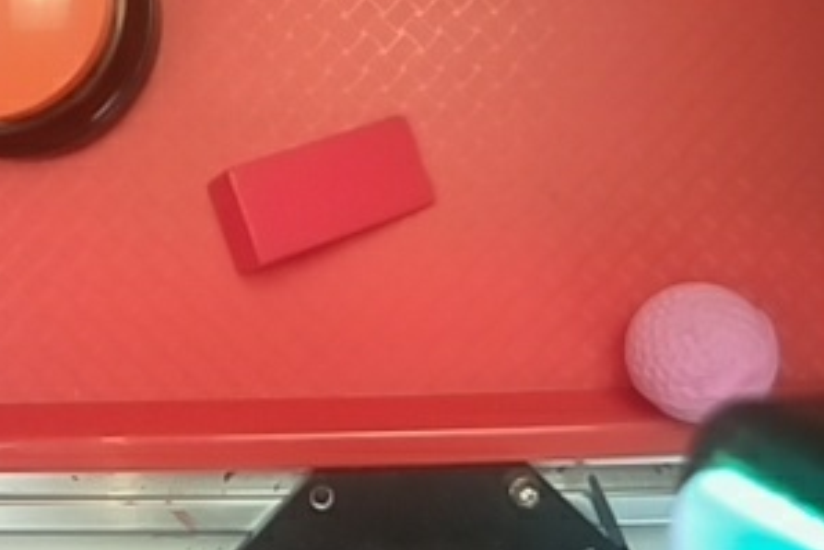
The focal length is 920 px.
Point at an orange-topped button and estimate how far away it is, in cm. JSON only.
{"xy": [6, 9], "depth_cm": 26.1}
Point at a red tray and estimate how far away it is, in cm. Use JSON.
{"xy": [413, 404], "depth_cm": 29.2}
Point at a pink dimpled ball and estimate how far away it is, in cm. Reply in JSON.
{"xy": [700, 349], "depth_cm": 27.1}
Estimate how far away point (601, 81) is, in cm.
30.3
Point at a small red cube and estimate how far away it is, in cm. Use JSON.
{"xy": [319, 192], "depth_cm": 29.2}
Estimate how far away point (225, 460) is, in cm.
28.3
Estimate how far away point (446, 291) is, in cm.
29.9
